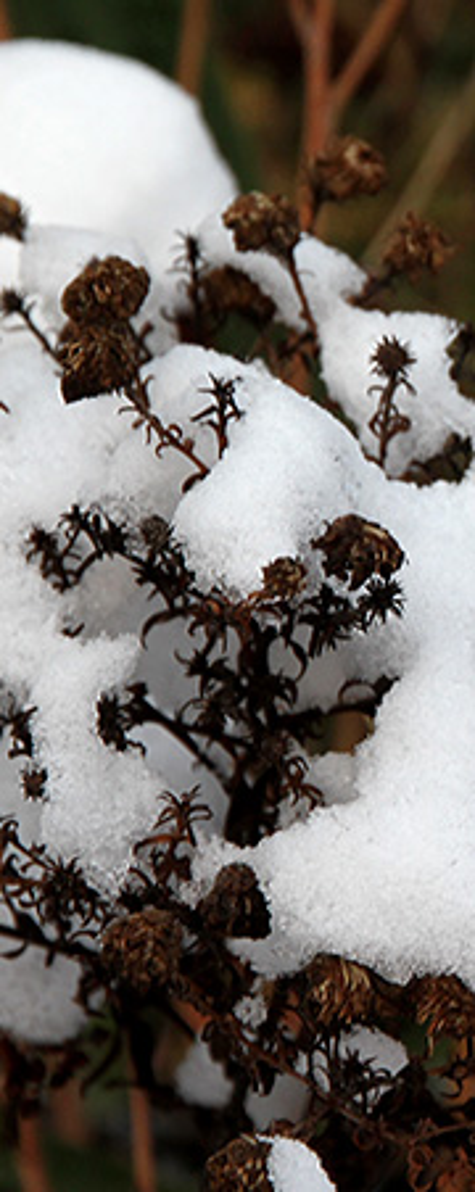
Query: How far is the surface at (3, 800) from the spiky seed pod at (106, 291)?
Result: approximately 9.1cm
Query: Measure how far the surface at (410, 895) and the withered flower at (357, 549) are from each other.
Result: approximately 5.5cm
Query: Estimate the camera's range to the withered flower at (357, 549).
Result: approximately 35.0cm
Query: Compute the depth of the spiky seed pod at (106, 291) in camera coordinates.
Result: approximately 38.4cm
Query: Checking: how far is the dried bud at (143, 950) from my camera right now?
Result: approximately 35.4cm
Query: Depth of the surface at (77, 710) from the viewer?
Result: approximately 38.2cm
